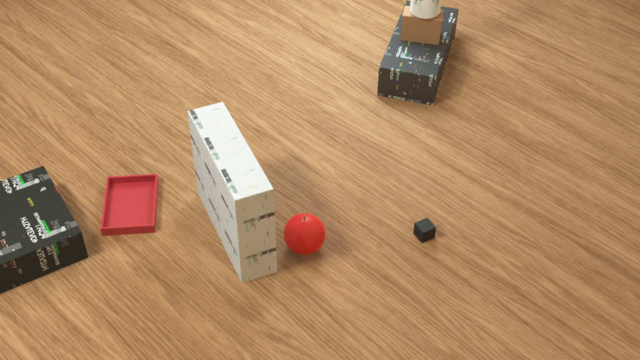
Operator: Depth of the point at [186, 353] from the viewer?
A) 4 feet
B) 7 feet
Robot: A
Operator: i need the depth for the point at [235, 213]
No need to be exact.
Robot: 4 feet
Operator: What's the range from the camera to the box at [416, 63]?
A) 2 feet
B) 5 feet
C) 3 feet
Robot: B
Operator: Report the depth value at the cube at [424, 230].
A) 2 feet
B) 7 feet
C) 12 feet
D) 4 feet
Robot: D
